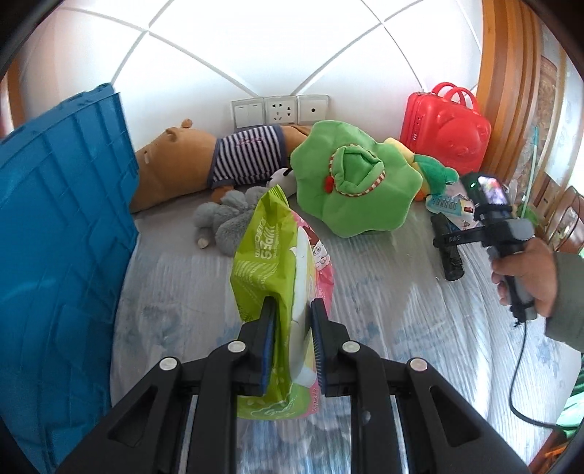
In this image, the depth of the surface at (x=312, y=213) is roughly 35.2 cm.
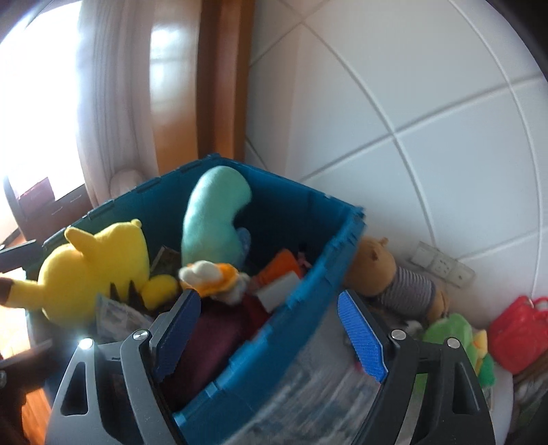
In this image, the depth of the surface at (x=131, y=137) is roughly 103.6 cm.
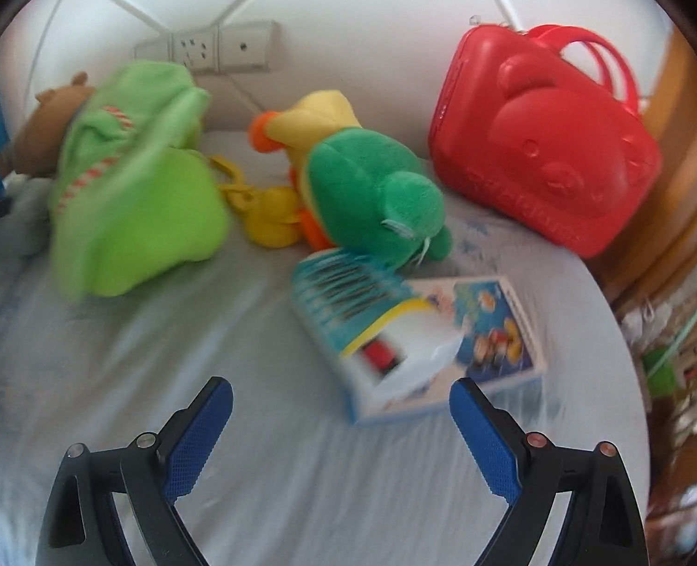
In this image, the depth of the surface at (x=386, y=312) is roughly 14.6 cm.
